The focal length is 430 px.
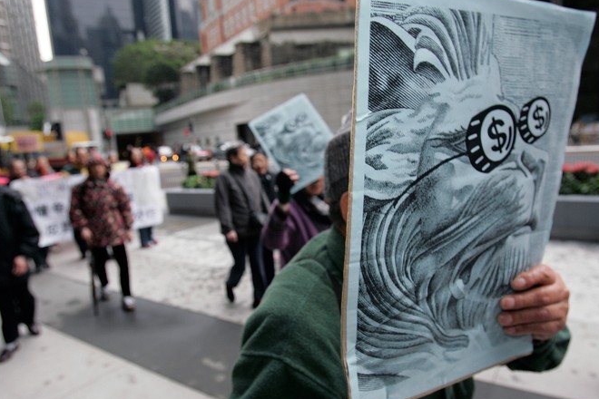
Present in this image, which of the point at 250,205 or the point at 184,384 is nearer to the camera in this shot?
the point at 184,384

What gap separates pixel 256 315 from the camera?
3.12ft

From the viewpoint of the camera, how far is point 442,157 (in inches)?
29.2

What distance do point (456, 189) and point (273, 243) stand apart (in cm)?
265

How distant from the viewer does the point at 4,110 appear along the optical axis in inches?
3067

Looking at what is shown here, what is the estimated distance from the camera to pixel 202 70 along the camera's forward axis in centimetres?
5764

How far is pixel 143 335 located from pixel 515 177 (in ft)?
14.6

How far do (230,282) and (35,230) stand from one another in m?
2.10

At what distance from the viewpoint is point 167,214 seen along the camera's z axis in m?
12.2

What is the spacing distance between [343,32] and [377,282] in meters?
47.2

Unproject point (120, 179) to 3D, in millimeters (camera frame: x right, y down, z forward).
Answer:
(-3349, -376, 8030)

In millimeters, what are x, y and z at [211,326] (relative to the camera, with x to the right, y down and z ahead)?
(-957, 1382, 4579)

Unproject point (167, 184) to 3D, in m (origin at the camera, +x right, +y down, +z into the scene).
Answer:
(-5.05, -0.56, 16.40)

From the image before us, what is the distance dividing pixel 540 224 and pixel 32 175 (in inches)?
413

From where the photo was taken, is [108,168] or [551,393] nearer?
[551,393]

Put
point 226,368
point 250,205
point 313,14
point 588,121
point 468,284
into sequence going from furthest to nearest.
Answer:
point 313,14 → point 588,121 → point 250,205 → point 226,368 → point 468,284

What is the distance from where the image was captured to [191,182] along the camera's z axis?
12220 mm

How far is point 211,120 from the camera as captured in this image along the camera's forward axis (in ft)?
168

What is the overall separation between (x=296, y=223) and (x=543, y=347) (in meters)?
2.36

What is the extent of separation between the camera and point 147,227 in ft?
27.4

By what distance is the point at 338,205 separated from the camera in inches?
42.1

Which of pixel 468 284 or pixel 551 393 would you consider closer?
pixel 468 284

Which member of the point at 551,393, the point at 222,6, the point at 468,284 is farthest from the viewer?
the point at 222,6
